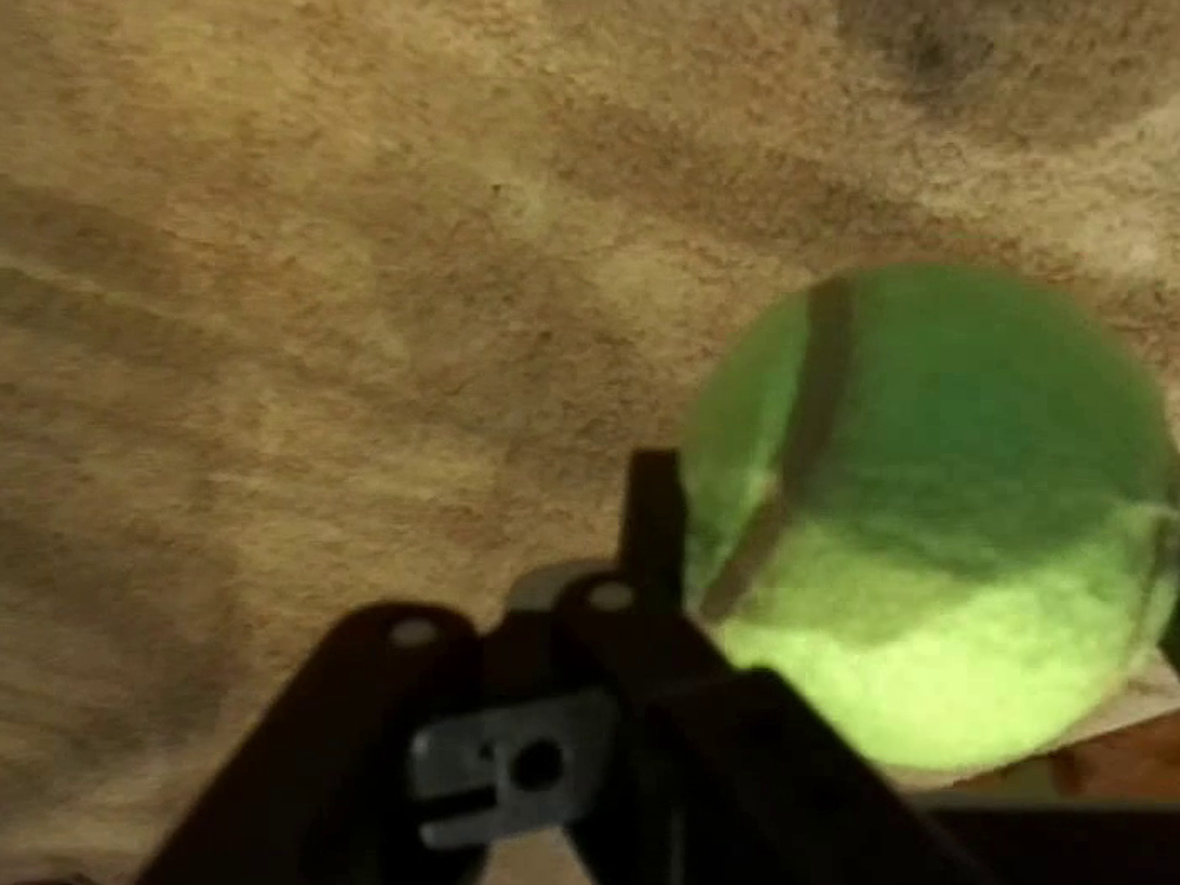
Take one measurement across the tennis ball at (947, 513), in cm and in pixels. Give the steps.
True size: about 5.9 cm
Edge pixels: (726, 354), (1147, 658)
Size in the image = sqrt((1147 - 726)^2 + (658 - 354)^2) = 519 px
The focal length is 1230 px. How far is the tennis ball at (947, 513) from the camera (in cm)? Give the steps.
Distance from the camera = focal length * true size / size in the image = 1230 * 5.9 / 519 = 14.0 cm
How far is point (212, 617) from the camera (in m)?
0.349
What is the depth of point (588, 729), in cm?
11.5
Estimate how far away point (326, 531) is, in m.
0.325
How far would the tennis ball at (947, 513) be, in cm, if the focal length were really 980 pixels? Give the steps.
Distance from the camera = focal length * true size / size in the image = 980 * 5.9 / 519 = 11.1 cm
